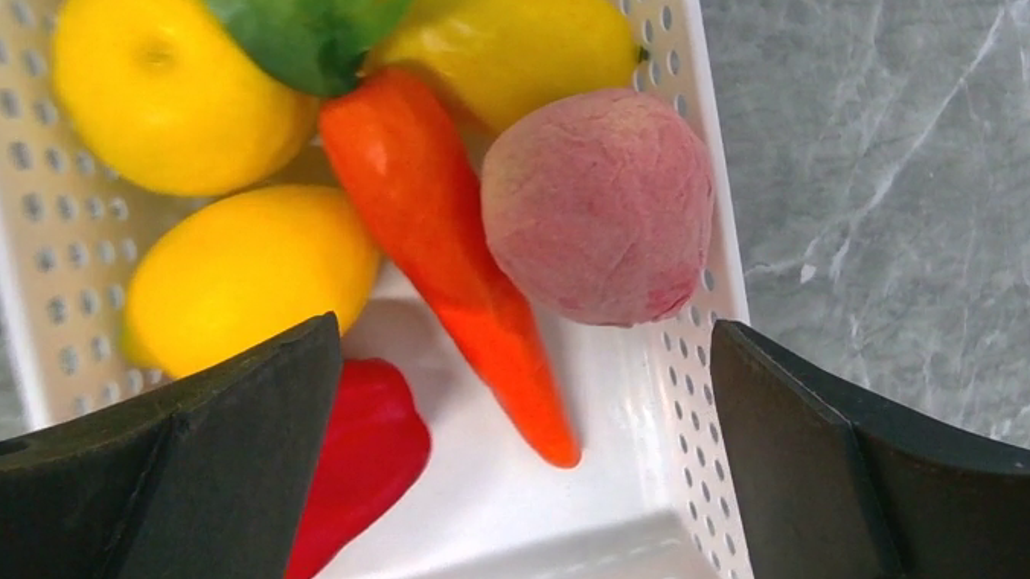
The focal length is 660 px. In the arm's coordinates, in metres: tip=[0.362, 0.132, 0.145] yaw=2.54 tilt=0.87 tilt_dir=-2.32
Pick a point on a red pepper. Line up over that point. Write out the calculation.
Red pepper: at (375, 451)
Where the gripper would land: (497, 299)
Gap right in the picture ≈ -0.041 m
Gap up in the picture ≈ -0.050 m
Picture right, in the arm's axes = (cos(yaw), sin(yaw)) = (cos(2.54), sin(2.54)) = (-0.824, 0.566)
Picture up, in the arm's axes = (-sin(yaw), cos(yaw)) = (-0.566, -0.824)
Move = gap right × picture right + gap up × picture up = -0.041 × (-0.824, 0.566) + (-0.050) × (-0.566, -0.824) = (0.062, 0.018) m
New position = tip + move = (0.362, 0.132) + (0.062, 0.018) = (0.424, 0.150) m
Length of the move = √(0.062² + 0.018²) = 0.065 m
Lined up before the move (within 0.02 m)? 0.065 ≥ 0.02, so no
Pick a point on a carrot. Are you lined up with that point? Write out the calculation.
Carrot: at (393, 145)
Where the gripper would land: (497, 299)
Gap right in the picture ≈ -0.033 m
Gap up in the picture ≈ 0.050 m
Picture right, in the arm's axes = (cos(yaw), sin(yaw)) = (cos(2.54), sin(2.54)) = (-0.824, 0.566)
Picture up, in the arm's axes = (-sin(yaw), cos(yaw)) = (-0.566, -0.824)
Move = gap right × picture right + gap up × picture up = -0.033 × (-0.824, 0.566) + 0.050 × (-0.566, -0.824) = (-0.001, -0.060) m
New position = tip + move = (0.362, 0.132) + (-0.001, -0.060) = (0.361, 0.072) m
Length of the move = √((-0.001)² + (-0.060)²) = 0.060 m
Lined up (within 0.02 m)? 0.060 ≥ 0.02, so no
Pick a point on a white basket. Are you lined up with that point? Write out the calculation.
White basket: at (514, 538)
Where the gripper would land: (497, 299)
Gap right in the picture ≈ 0.011 m
Gap up in the picture ≈ -0.109 m
Picture right, in the arm's axes = (cos(yaw), sin(yaw)) = (cos(2.54), sin(2.54)) = (-0.824, 0.566)
Picture up, in the arm's axes = (-sin(yaw), cos(yaw)) = (-0.566, -0.824)
Move = gap right × picture right + gap up × picture up = 0.011 × (-0.824, 0.566) + (-0.109) × (-0.566, -0.824) = (0.053, 0.096) m
New position = tip + move = (0.362, 0.132) + (0.053, 0.096) = (0.415, 0.228) m
Length of the move = √(0.053² + 0.096²) = 0.110 m
Lined up (within 0.02 m)? 0.110 ≥ 0.02, so no
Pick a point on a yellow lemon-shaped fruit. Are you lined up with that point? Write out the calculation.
Yellow lemon-shaped fruit: at (182, 116)
Where the gripper would land: (497, 299)
Gap right in the picture ≈ -0.094 m
Gap up in the picture ≈ 0.058 m
Picture right, in the arm's axes = (cos(yaw), sin(yaw)) = (cos(2.54), sin(2.54)) = (-0.824, 0.566)
Picture up, in the arm's axes = (-sin(yaw), cos(yaw)) = (-0.566, -0.824)
Move = gap right × picture right + gap up × picture up = -0.094 × (-0.824, 0.566) + 0.058 × (-0.566, -0.824) = (0.045, -0.101) m
New position = tip + move = (0.362, 0.132) + (0.045, -0.101) = (0.407, 0.031) m
Length of the move = √(0.045² + (-0.101)²) = 0.111 m
Lined up (within 0.02 m)? 0.111 ≥ 0.02, so no
